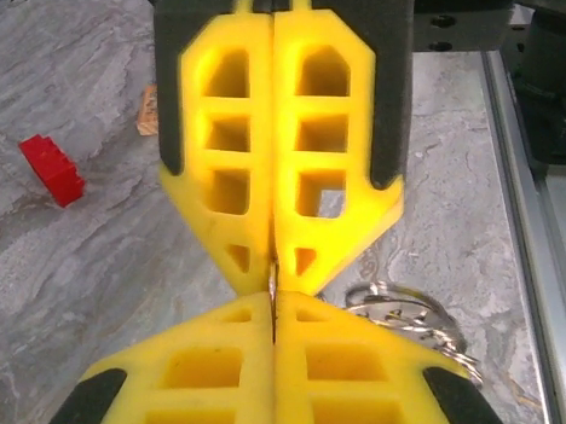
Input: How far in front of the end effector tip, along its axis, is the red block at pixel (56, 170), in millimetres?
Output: Approx. 245 mm.
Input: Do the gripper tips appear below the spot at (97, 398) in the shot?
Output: No.
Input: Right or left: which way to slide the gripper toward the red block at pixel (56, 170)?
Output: left
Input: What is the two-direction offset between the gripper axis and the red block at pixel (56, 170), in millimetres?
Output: Left 163 mm; down 103 mm.
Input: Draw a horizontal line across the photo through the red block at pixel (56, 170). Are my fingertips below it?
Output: Yes.
